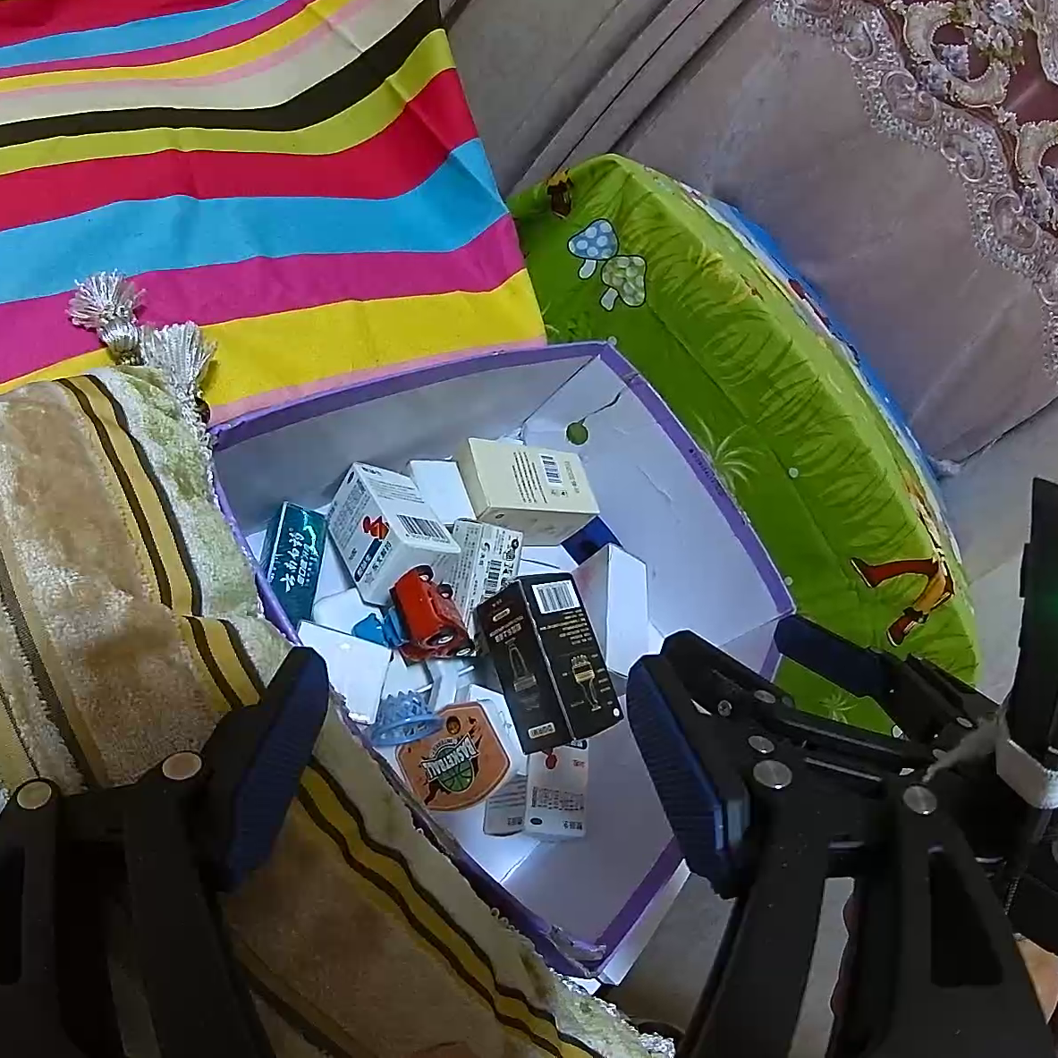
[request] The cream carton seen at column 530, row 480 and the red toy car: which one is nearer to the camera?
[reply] The red toy car.
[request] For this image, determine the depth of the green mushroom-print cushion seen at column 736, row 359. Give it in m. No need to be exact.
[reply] 0.47 m.
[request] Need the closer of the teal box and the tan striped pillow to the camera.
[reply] The tan striped pillow.
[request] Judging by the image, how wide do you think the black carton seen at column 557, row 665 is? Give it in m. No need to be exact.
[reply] 0.05 m.
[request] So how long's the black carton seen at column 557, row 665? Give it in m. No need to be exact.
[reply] 0.08 m.
